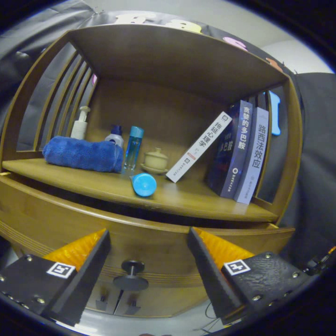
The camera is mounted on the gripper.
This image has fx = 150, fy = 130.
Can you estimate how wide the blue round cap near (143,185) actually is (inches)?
1.2 inches
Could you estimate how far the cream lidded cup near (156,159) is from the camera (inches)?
16.4 inches
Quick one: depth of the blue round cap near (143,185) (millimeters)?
201 millimeters
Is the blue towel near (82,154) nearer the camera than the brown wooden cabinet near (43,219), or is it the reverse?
the brown wooden cabinet
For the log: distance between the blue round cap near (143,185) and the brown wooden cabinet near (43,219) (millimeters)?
137 millimeters
